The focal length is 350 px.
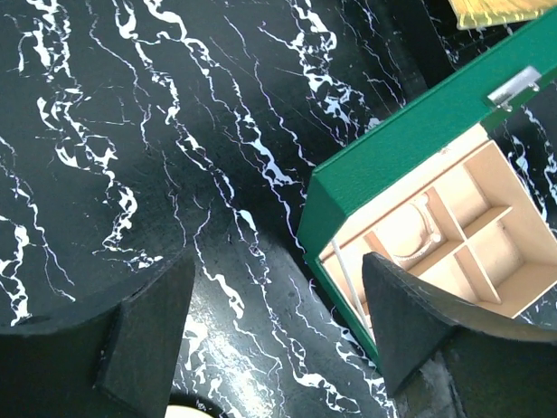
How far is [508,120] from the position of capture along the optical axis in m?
0.434

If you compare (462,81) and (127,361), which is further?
(462,81)

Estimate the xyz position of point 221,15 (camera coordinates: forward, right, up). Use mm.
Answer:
(392, -63, 215)

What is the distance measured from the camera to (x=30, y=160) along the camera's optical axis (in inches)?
14.00

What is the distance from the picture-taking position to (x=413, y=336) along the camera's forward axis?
9.0 centimetres

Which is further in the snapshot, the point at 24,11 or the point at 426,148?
the point at 24,11

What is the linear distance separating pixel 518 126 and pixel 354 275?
0.938 feet

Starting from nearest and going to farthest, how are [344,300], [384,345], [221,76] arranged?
[384,345] → [344,300] → [221,76]

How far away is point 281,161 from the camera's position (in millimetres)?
392

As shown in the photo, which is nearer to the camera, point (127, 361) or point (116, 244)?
point (127, 361)

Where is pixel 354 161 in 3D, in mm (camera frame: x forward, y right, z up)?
(174, 38, 23)

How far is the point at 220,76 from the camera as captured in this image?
1.272 feet

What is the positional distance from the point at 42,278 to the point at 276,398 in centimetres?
27.1

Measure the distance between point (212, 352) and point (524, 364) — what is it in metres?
0.362

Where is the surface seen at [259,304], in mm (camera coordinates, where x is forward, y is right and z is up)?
(380, -21, -103)

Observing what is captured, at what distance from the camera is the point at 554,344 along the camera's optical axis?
43 millimetres

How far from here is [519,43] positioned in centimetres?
19.0

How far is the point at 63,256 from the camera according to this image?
355 millimetres

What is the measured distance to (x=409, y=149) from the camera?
0.176m

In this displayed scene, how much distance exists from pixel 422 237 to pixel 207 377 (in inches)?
11.15

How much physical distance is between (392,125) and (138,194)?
0.280m

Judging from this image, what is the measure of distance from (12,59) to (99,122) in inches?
4.13

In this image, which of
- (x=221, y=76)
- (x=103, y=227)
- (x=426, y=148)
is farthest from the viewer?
(x=221, y=76)
